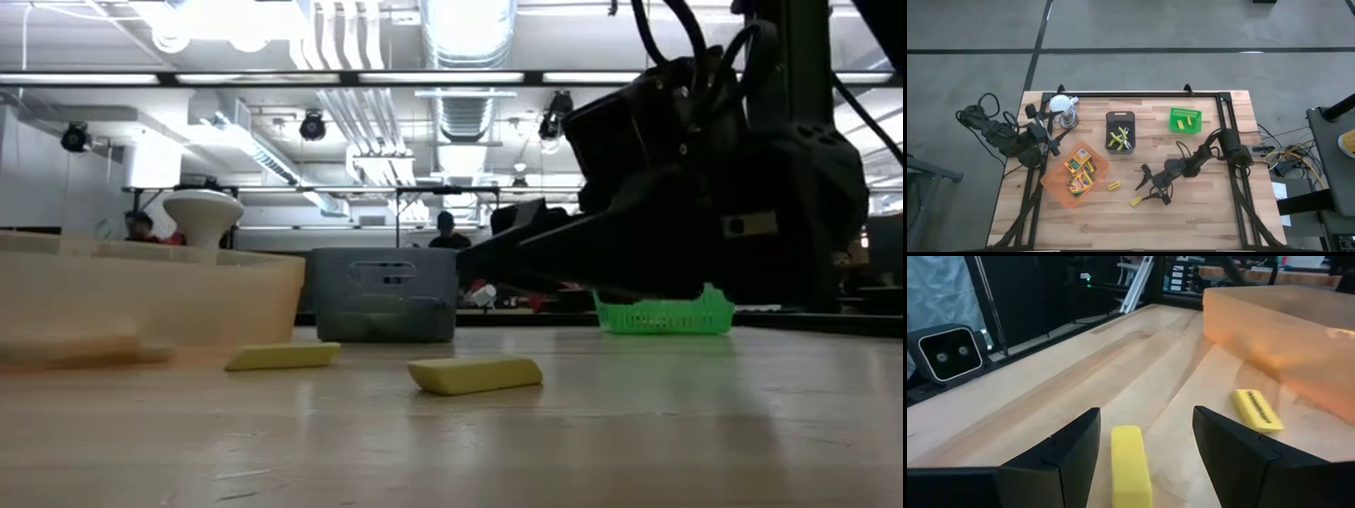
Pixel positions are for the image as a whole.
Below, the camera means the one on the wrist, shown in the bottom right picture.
1. sideways offset the yellow block located at (1131, 464) vs gripper
In cm, please.
left 1.0 centimeters
2. Quick check: fingertips to the yellow block located at (1131, 464), along the approach axis, how far (cm)?
about 1.3 centimeters
